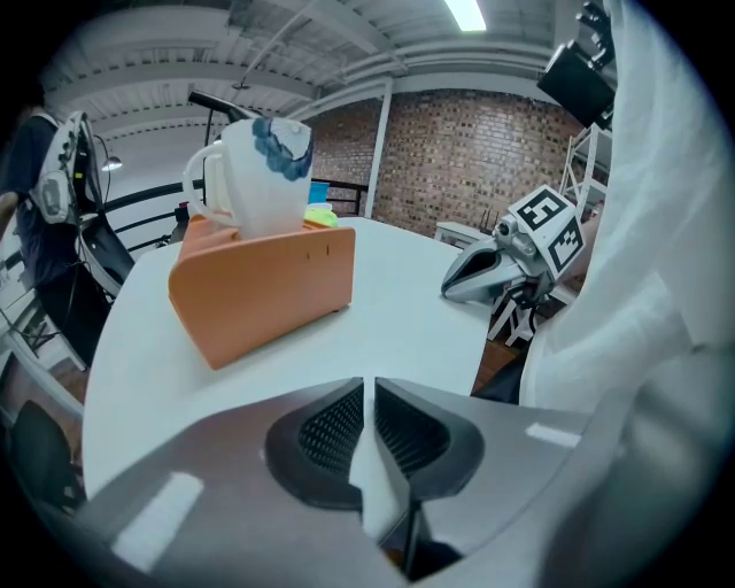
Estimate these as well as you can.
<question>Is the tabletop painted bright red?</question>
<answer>No, the tabletop is white.</answer>
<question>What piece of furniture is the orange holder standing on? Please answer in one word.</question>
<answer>Table</answer>
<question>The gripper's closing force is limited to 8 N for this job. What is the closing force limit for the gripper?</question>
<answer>8 N</answer>
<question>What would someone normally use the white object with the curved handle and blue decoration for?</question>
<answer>Drinking hot beverages</answer>
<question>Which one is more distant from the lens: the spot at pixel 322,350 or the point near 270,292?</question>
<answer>spot at pixel 322,350</answer>
